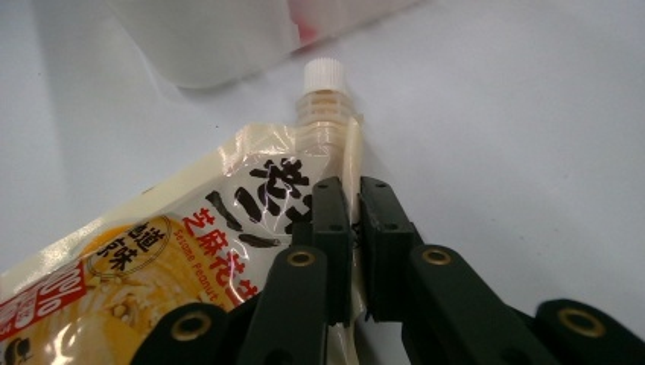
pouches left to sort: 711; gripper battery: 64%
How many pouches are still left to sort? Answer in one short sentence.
There are 711 pouches left to sort.
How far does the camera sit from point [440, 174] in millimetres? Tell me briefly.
The camera sees point [440, 174] at a depth of 120 mm.
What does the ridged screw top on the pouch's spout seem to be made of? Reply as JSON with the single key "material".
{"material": "plastic"}
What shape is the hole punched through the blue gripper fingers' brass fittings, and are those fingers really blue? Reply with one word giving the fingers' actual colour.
Black
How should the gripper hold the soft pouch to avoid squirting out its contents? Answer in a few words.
Gently, by its sealed edge
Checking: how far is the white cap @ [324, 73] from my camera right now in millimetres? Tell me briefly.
The z-distance from the camera to the white cap @ [324, 73] is 110 mm.
